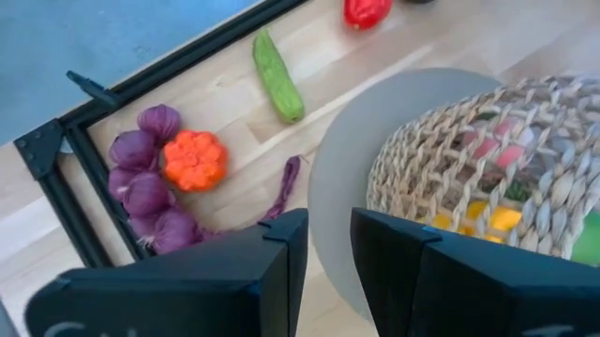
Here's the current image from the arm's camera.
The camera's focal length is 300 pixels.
sensor-to-surface at (59,36) distance - 1.30 m
sensor-to-surface at (378,92) distance - 0.43 m
sensor-to-surface at (532,21) distance - 0.45 m
